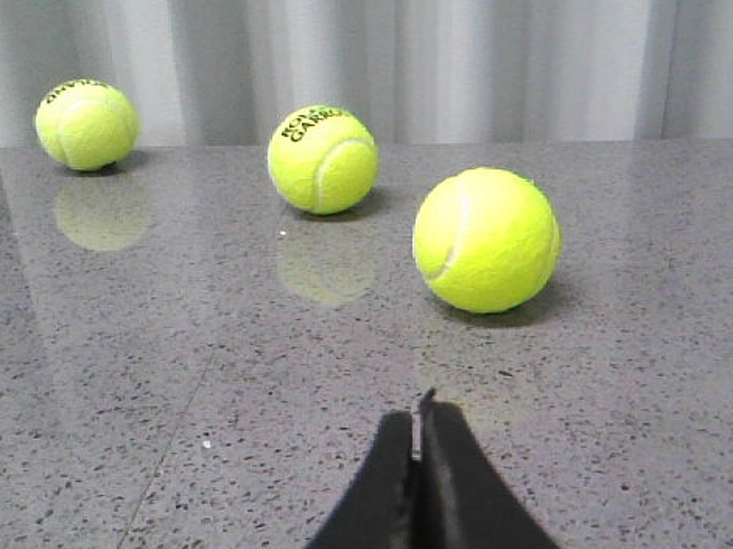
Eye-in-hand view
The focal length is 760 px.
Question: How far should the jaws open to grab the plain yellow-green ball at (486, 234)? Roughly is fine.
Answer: I'd put it at 6 centimeters.

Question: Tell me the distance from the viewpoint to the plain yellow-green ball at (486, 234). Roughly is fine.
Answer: 33 centimeters from the camera.

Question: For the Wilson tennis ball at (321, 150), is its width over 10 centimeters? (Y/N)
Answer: N

